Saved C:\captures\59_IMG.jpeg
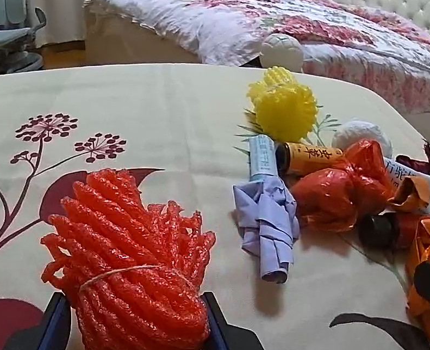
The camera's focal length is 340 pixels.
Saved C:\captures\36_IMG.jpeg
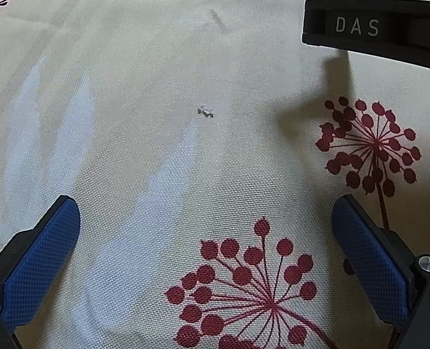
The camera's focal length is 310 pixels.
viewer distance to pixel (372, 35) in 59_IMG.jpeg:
101.9 centimeters.
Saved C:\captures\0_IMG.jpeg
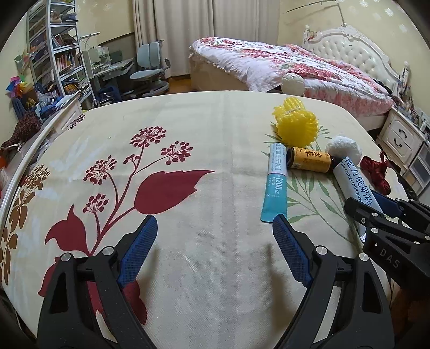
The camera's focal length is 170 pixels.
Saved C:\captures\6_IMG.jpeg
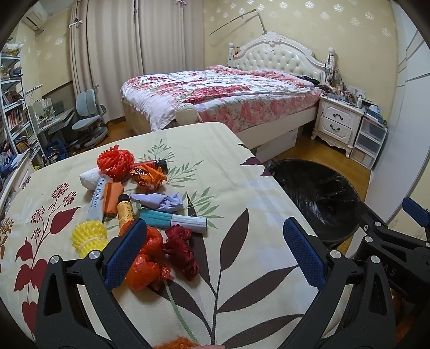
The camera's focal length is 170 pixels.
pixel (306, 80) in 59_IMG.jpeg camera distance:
45.2 centimeters.
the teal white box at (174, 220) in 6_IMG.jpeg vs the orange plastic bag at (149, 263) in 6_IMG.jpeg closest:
The orange plastic bag.
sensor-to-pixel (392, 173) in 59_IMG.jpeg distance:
23.6 centimeters.
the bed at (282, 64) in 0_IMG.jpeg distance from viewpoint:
56.9 centimeters.
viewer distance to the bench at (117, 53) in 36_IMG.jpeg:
15.0 centimeters.
